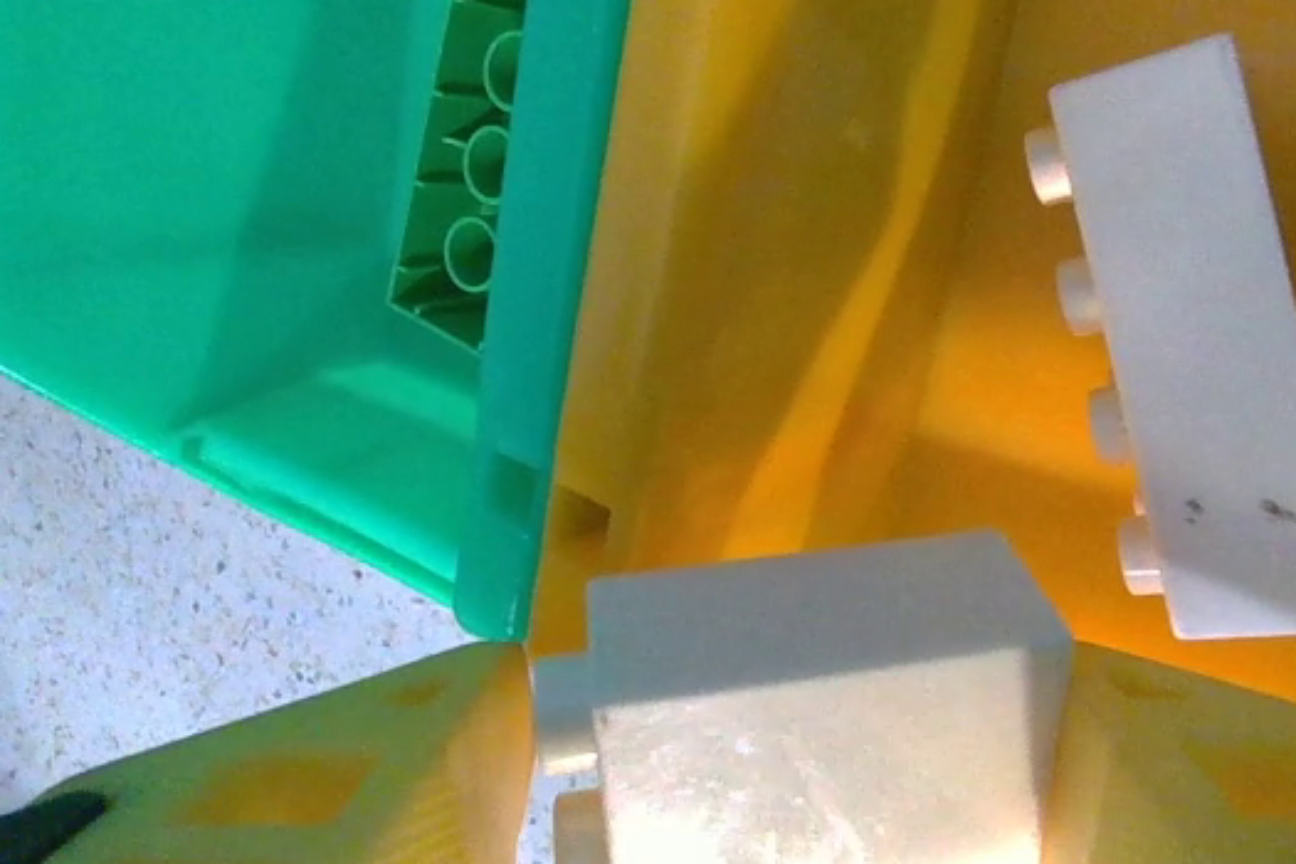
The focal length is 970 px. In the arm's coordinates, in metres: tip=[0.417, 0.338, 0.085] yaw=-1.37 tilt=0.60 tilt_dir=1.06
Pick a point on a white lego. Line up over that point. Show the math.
White lego: at (805, 704)
Where the gripper would land: (773, 689)
Error right in the picture ~ 0.007 m
Error up in the picture ~ 0.005 m
Picture right, in the arm's axes = (cos(yaw), sin(yaw)) = (cos(-1.37), sin(-1.37)) = (0.199, -0.980)
Picture up, in the arm's axes = (-sin(yaw), cos(yaw)) = (0.980, 0.199)
Move = error right * picture right + error up * picture up = 0.007 * (0.199, -0.980) + 0.005 * (0.980, 0.199) = (0.006, -0.006) m
Target = tip + move = (0.417, 0.338) + (0.006, -0.006) = (0.423, 0.332) m
Length of the move = sqrt(0.006**2 + (-0.006)**2) = 0.008 m
Lined up before the move (within 0.02 m)? 0.008 < 0.02, so yes
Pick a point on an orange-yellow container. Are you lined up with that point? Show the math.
Orange-yellow container: at (805, 149)
Where the gripper would land: (773, 689)
Error right in the picture ~ -0.001 m
Error up in the picture ~ 0.052 m
Picture right, in the arm's axes = (cos(yaw), sin(yaw)) = (cos(-1.37), sin(-1.37)) = (0.199, -0.980)
Picture up, in the arm's axes = (-sin(yaw), cos(yaw)) = (0.980, 0.199)
Move = error right * picture right + error up * picture up = -0.001 * (0.199, -0.980) + 0.052 * (0.980, 0.199) = (0.051, 0.011) m
Target = tip + move = (0.417, 0.338) + (0.051, 0.011) = (0.468, 0.349) m
Length of the move = sqrt(0.051**2 + 0.011**2) = 0.052 m
Lined up (within 0.02 m)? 0.052 >= 0.02, so no
